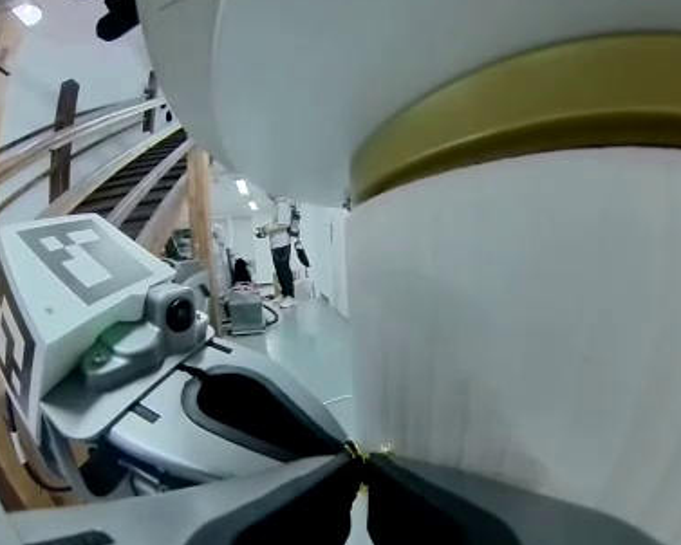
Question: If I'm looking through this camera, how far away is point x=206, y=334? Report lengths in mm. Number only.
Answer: 169

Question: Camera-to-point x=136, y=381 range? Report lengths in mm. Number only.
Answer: 107

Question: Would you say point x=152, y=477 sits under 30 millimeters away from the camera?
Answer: no

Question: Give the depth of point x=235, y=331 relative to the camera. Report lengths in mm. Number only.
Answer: 2348

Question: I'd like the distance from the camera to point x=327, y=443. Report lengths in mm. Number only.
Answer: 124

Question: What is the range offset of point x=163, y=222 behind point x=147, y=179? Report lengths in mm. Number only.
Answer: 386

